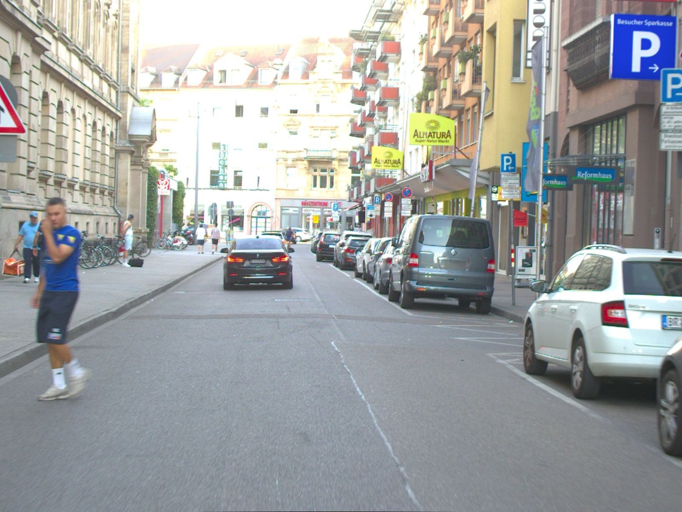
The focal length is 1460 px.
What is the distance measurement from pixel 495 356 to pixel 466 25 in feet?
139

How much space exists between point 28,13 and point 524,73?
15.2m

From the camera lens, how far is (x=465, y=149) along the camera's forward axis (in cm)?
5736

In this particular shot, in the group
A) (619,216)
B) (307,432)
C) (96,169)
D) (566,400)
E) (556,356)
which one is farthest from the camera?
(96,169)

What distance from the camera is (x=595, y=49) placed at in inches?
1309

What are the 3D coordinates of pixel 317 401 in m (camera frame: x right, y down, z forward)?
(-0.21, 1.28, 12.94)

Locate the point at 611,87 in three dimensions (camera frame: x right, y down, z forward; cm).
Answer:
(613, -379, 3321)

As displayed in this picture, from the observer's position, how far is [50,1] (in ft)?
141

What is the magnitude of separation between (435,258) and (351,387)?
15947mm

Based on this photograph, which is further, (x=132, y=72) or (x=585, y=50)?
(x=132, y=72)

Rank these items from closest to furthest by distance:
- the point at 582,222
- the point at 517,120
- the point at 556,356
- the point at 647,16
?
the point at 556,356 → the point at 647,16 → the point at 582,222 → the point at 517,120

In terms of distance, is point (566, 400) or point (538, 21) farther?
point (538, 21)

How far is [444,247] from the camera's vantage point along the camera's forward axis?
2980cm

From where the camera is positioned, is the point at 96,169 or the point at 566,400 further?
the point at 96,169

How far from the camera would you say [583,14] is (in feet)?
126

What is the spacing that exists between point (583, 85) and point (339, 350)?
2186 cm

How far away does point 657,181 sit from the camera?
29.5 metres

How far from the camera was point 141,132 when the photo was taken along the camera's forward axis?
70.8m

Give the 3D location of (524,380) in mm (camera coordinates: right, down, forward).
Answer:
(1934, 1308, 15473)

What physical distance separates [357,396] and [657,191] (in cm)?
1761

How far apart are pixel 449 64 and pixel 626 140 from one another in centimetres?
3853

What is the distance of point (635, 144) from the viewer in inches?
1256

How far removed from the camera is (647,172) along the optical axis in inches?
1164
